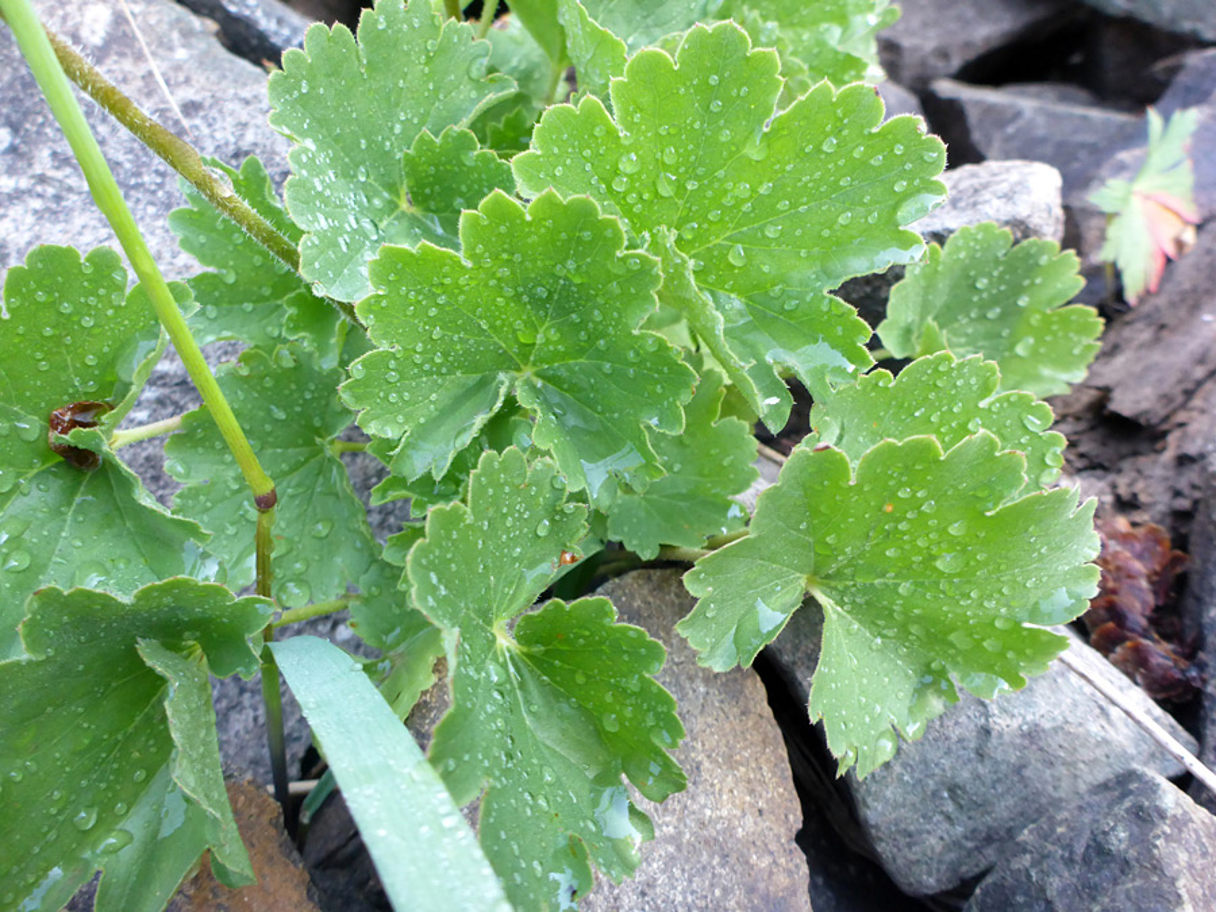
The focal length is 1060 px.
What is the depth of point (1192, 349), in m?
0.209
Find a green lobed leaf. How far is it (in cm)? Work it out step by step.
Location: (747, 201)
Edge pixels: (589, 96), (869, 331)
Apparent span = sqrt((869 - 589)^2 + (331 - 96)^2) = 366 px
Physical span: about 4.5 cm
Distance from the camera = focal length * physical span / apparent span = 1060 * 4.5 / 366 = 13.0 cm
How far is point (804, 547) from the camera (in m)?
0.129
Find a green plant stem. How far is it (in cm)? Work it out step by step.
Location: (270, 664)
Edge pixels: (262, 510), (284, 809)
Apparent span = sqrt((284 - 262)^2 + (809 - 510)^2) = 300 px
Physical span: about 3.9 cm
Distance from the camera = focal length * physical span / apparent span = 1060 * 3.9 / 300 = 13.8 cm
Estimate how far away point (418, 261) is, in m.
0.119
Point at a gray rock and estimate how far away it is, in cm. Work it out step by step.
Location: (985, 764)
Edge pixels: (847, 780), (1192, 739)
Apparent span = sqrt((1192 - 847)^2 + (780 - 739)^2) = 347 px
Physical span: about 5.0 cm
Distance from the camera = focal length * physical span / apparent span = 1060 * 5.0 / 347 = 15.3 cm
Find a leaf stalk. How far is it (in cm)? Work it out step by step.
Location: (312, 611)
Edge pixels: (270, 624), (350, 600)
Apparent span = sqrt((350 - 270)^2 + (624 - 600)^2) = 84 px
Physical span: about 1.1 cm
Distance from the camera = focal length * physical span / apparent span = 1060 * 1.1 / 84 = 13.9 cm
